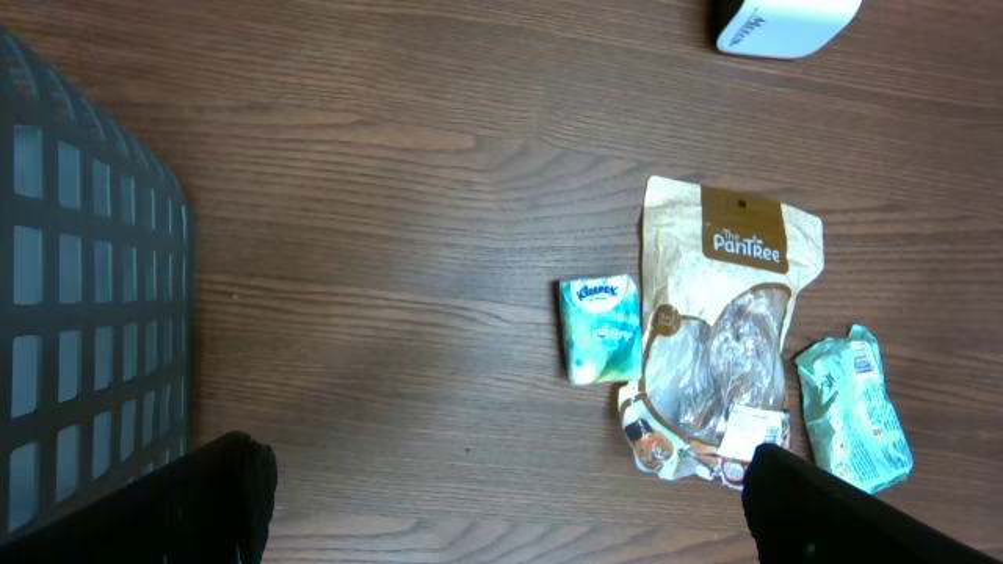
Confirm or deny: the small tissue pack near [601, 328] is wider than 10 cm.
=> No
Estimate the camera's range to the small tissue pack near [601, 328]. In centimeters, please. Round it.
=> Depth: 36 cm.
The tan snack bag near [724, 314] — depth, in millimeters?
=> That's 376 mm.
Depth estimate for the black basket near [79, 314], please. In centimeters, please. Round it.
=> Approximately 20 cm.
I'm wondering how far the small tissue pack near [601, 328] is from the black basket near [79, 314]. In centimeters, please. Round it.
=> I get 29 cm.
